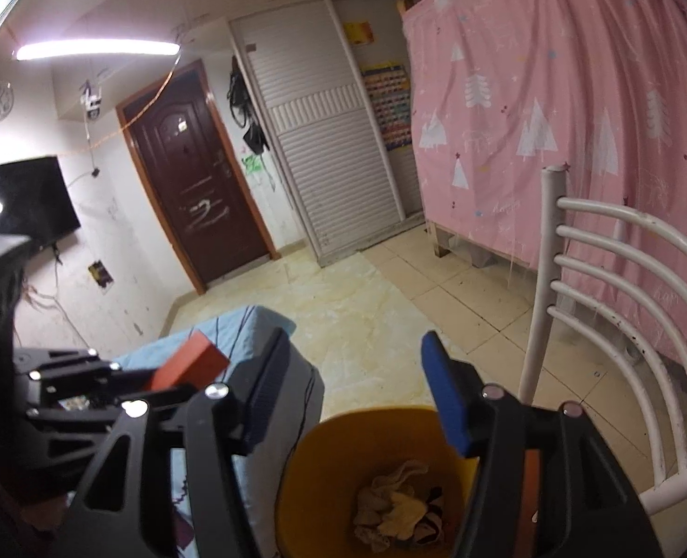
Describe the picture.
A gripper reaches over a yellow bin with crumpled items inside, in a tiled room with a dark door, a pale slatted panel, a pink curtain and a white chair.

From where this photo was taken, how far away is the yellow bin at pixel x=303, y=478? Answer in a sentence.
The picture puts the yellow bin at pixel x=303, y=478 at a depth of 0.9 feet.

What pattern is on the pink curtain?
White trees and triangles

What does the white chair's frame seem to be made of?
Painted metal

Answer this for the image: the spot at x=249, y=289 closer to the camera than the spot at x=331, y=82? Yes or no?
no

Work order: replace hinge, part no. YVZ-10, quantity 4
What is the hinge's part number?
The hinge's part number is YVZ-10.

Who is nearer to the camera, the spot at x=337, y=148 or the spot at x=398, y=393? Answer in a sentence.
Between the spot at x=337, y=148 and the spot at x=398, y=393, the one more in the foreground is the spot at x=398, y=393.

